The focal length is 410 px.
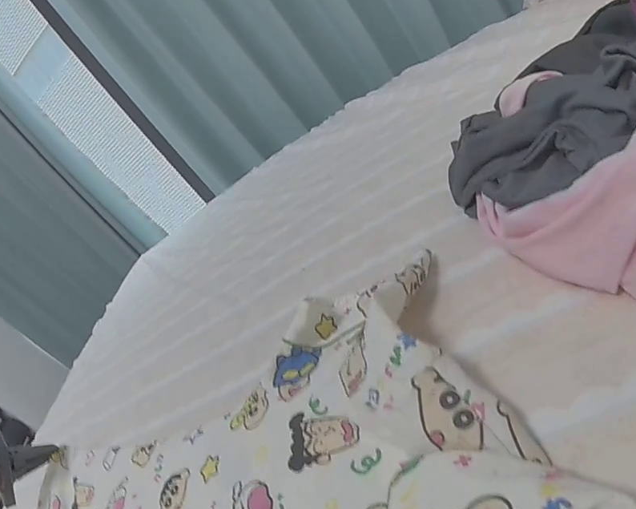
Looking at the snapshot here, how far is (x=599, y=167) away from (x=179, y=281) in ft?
2.70

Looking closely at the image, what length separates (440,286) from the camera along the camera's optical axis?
0.32m

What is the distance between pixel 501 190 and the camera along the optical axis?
0.925 feet

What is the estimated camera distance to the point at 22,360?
224.1 centimetres

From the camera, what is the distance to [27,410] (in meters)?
2.13

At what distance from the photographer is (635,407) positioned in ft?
0.49

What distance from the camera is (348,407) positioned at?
0.26 m

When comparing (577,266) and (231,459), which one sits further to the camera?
(231,459)

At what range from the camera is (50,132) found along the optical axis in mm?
1680

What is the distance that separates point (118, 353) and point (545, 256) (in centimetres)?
84.5

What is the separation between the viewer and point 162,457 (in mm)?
395

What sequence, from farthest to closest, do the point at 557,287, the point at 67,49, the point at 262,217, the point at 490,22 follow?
the point at 67,49 > the point at 490,22 > the point at 262,217 > the point at 557,287

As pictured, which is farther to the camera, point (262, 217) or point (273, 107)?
point (273, 107)

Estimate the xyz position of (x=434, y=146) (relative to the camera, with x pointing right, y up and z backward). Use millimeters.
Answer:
(154, 151, -552)

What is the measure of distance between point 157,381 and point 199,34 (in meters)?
1.28

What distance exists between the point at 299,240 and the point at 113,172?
153.2cm

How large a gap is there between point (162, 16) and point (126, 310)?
1014 millimetres

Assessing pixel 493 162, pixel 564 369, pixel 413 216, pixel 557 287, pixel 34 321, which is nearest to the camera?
pixel 564 369

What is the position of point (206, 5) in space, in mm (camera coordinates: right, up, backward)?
(-397, 849, -1355)

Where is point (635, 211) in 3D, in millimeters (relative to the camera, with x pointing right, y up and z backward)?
(157, 29, -173)

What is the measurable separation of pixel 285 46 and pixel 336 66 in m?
0.18

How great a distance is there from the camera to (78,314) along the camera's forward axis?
2125 millimetres

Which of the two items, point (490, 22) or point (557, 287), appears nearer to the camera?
point (557, 287)
